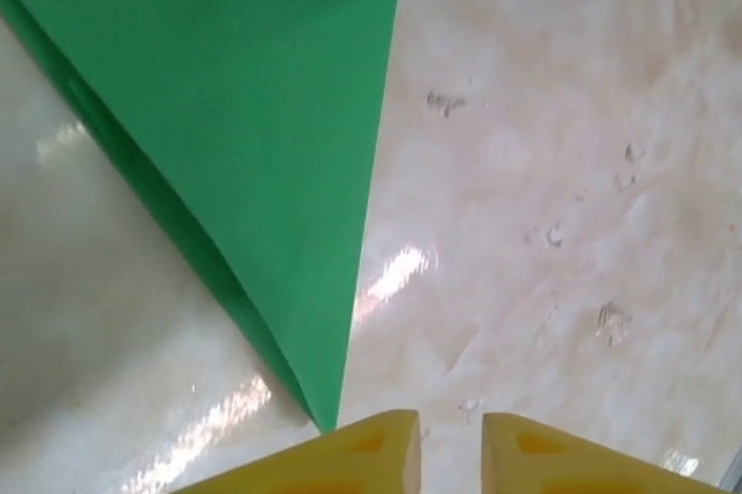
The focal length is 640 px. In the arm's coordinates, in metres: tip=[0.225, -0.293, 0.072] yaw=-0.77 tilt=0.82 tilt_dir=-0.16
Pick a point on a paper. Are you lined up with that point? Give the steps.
Paper: at (247, 107)
Where the gripper would land if it went straight down: (272, 361)
Error right in the picture ≈ -0.006 m
Error up in the picture ≈ 0.055 m
Picture right, in the arm's axes = (cos(yaw), sin(yaw)) = (cos(-0.77), sin(-0.77)) = (0.718, -0.696)
Picture up, in the arm's axes = (-sin(yaw), cos(yaw)) = (0.696, 0.718)
Move = error right × picture right + error up × picture up = -0.006 × (0.718, -0.696) + 0.055 × (0.696, 0.718) = (0.034, 0.044) m
Goal = tip + move = (0.225, -0.293) + (0.034, 0.044) = (0.259, -0.249) m
Distance to move = √(0.034² + 0.044²) = 0.056 m
Lined up (within 0.02 m)? 0.056 ≥ 0.02, so no
